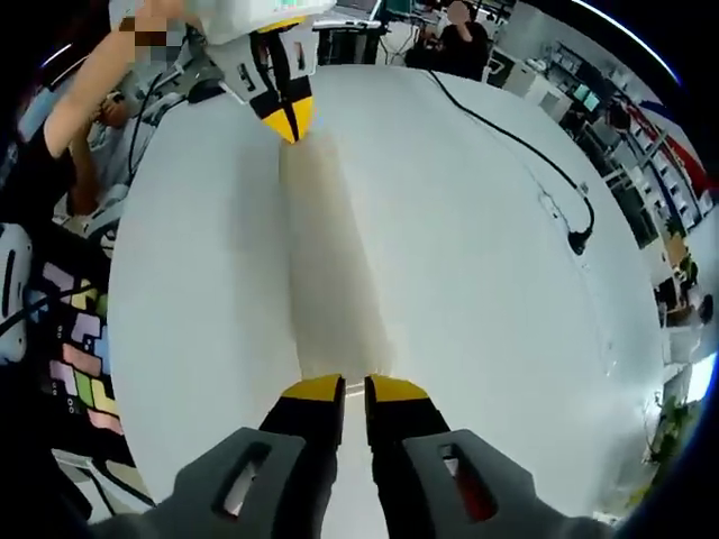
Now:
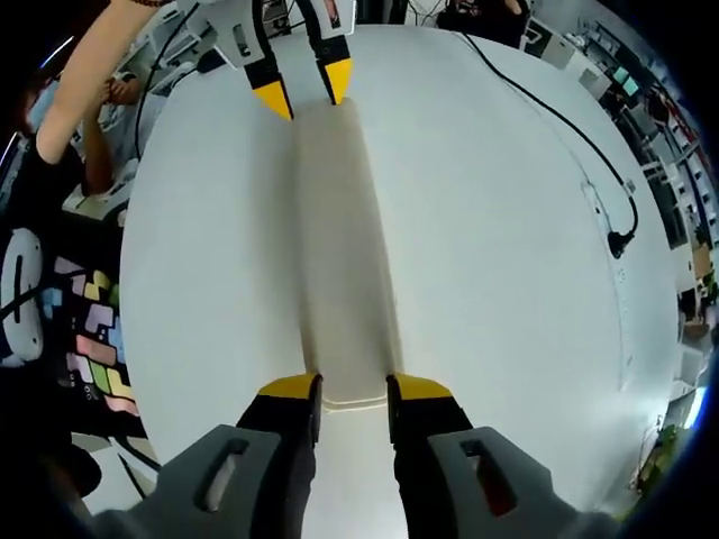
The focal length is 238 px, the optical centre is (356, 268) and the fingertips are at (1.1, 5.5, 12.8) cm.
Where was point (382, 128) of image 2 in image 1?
[358, 157]
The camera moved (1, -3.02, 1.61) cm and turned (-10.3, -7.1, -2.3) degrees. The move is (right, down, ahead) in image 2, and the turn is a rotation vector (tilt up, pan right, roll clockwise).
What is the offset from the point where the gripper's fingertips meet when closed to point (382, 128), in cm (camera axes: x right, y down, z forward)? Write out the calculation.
In image 1: (358, 157)
Lens distortion: too large to triangulate
Depth by eye ~ 19.4 cm
Right of the camera ~ 2.5 cm
Down from the camera ~ -13.1 cm
Offset = (right, down, depth) - fingertips = (2.5, -13.1, 19.4) - (1.1, 5.5, 12.8) = (1.4, -18.6, 6.6) cm
If I closed now, would that point be between the fingertips? no
